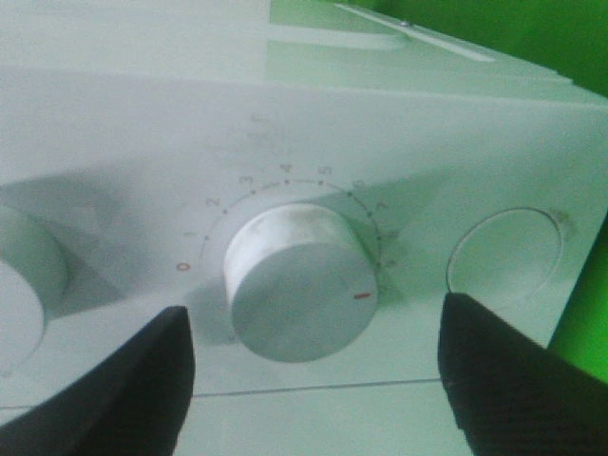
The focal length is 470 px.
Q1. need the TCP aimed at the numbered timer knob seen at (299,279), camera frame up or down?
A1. Up.

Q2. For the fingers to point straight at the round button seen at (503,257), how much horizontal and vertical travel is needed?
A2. 5.6 cm right; 1.2 cm up.

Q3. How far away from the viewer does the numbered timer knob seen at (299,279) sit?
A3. About 10.8 cm.

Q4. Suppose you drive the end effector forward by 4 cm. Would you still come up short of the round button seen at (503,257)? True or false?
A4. False.

